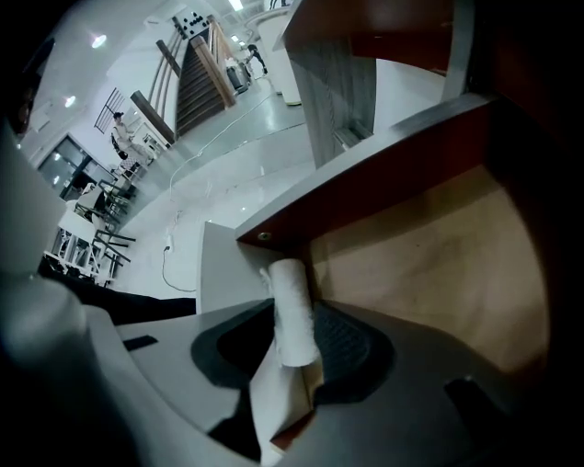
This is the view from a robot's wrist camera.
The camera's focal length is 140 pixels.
sensor-to-white paper-like roll @ (293,310) distance (cm) = 10
sensor-to-surface at (192,268) distance (cm) = 85
sensor-to-surface at (175,191) distance (cm) = 99
sensor-to-surface at (305,190) distance (cm) = 7
sensor-to-surface at (239,114) distance (cm) = 124
sensor-to-surface at (224,124) distance (cm) = 121
further back: the surface at (184,261) or the surface at (220,113) = surface at (220,113)
